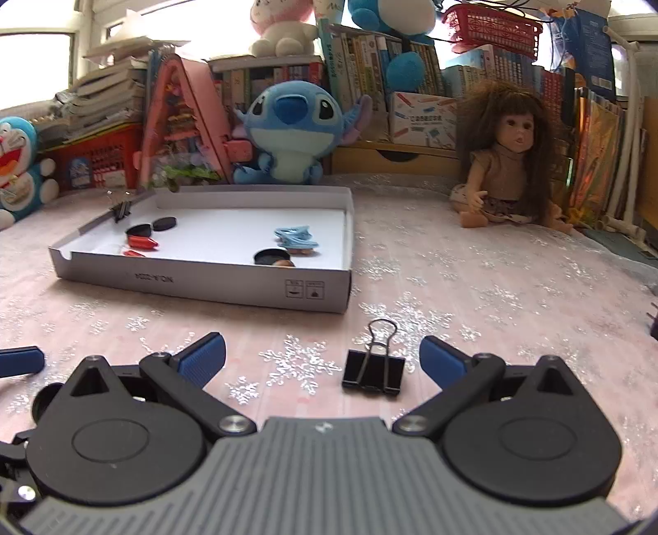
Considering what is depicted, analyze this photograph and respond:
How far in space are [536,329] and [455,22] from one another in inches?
23.54

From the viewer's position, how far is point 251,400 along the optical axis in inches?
5.81

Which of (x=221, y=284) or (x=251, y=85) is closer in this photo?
(x=221, y=284)

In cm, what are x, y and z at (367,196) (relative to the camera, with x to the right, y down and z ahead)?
(6.8, -10.2, 47.4)

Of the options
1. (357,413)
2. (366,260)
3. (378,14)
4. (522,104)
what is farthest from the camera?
(378,14)

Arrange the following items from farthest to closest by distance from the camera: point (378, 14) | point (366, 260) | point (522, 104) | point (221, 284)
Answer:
point (378, 14) → point (522, 104) → point (366, 260) → point (221, 284)

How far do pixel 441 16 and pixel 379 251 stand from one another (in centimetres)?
59.6

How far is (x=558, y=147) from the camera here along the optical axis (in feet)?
1.163

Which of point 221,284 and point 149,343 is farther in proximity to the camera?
point 221,284

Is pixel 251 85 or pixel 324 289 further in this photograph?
pixel 251 85

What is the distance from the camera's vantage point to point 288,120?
38.7 cm

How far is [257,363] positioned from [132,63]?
596mm

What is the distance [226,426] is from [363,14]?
0.618 metres

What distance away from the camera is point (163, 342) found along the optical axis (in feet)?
0.582

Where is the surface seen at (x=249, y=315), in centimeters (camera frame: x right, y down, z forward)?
(-5.3, 3.8, 21.0)

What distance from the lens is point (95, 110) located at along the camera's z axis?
0.436m

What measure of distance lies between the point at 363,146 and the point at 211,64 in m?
0.327

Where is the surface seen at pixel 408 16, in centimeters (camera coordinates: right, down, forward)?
(16.3, -48.0, 44.2)

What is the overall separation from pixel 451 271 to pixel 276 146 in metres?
0.289

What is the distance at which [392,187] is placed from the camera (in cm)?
48.9

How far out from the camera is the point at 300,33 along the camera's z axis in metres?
0.480

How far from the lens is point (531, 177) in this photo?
386 mm

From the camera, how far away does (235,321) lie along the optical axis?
0.203 m
